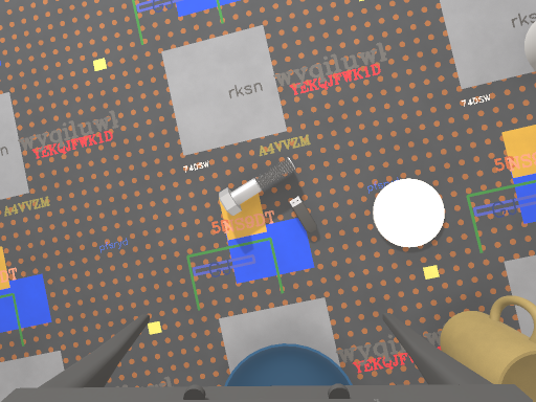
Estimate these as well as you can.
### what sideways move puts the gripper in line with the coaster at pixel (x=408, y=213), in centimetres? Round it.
18 right

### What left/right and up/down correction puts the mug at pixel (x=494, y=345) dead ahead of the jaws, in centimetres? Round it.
23 right / 12 down

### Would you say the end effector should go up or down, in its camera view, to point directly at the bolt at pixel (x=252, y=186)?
up

